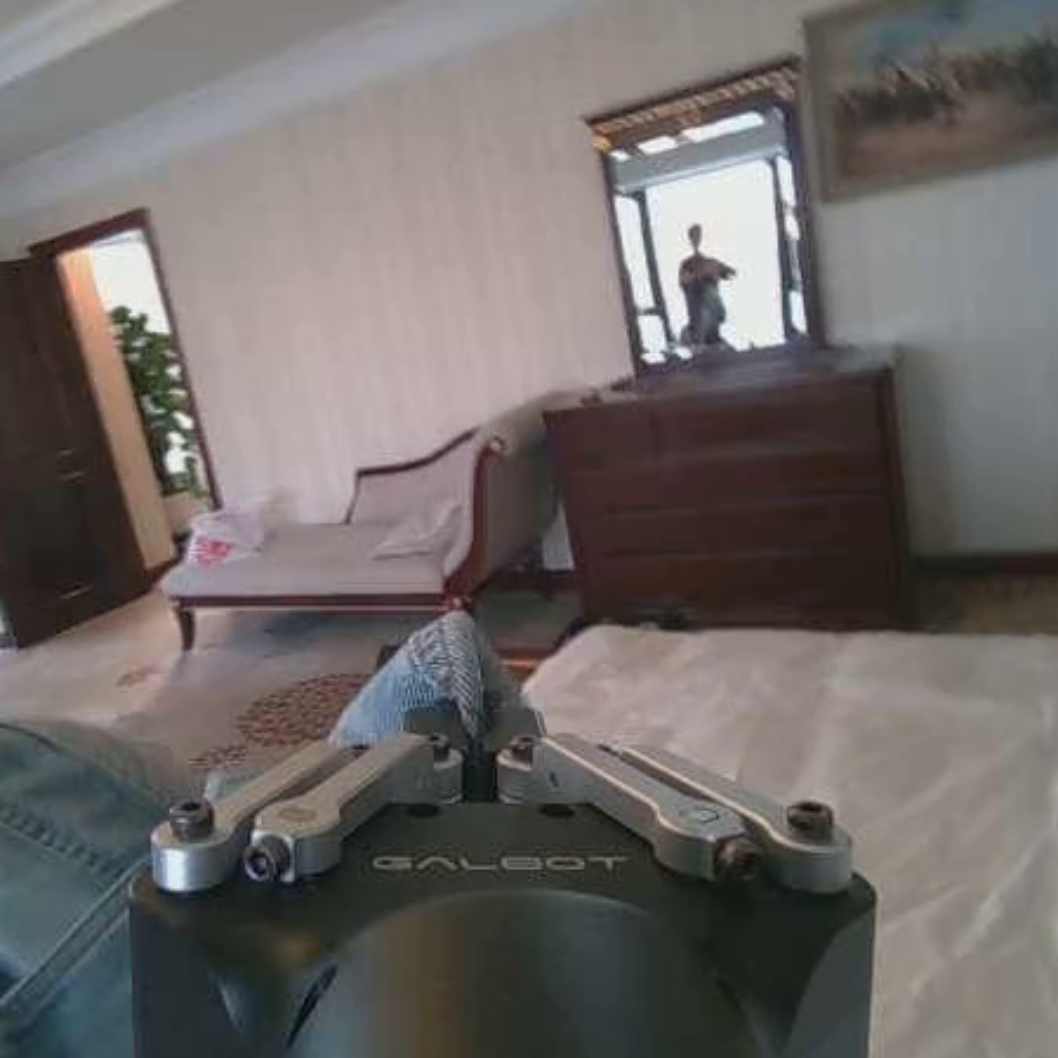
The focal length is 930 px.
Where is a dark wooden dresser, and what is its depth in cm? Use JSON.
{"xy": [729, 486], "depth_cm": 315.1}
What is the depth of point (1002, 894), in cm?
100.2
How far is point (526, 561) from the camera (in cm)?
400.9
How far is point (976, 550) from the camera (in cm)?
325.5
